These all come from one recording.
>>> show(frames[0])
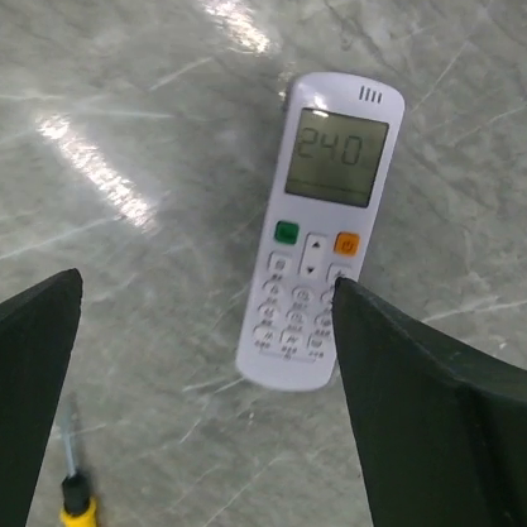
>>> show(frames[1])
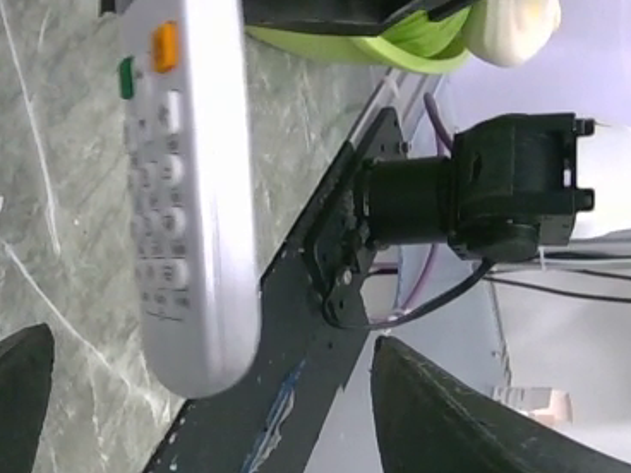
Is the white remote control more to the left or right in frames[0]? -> right
